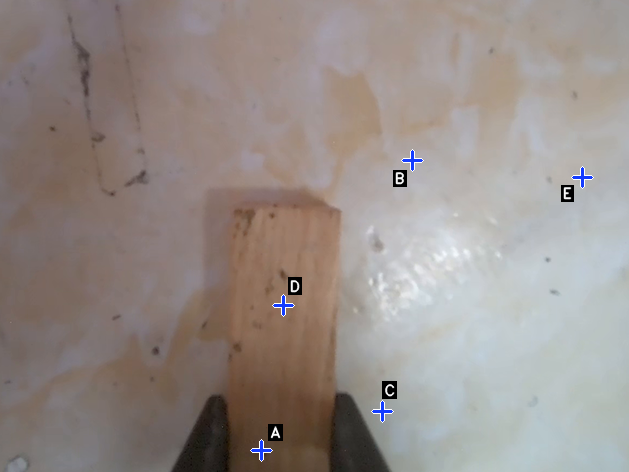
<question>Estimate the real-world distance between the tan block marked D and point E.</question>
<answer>Approx. 0.084 metres</answer>
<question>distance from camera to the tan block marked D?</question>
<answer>Approx. 0.081 metres</answer>
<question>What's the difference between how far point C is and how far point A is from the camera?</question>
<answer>Approx. 0.022 metres</answer>
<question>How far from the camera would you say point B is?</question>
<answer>Approx. 0.096 metres</answer>
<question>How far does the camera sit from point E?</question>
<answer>Approx. 0.103 metres</answer>
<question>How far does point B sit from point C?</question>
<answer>Approx. 0.064 metres</answer>
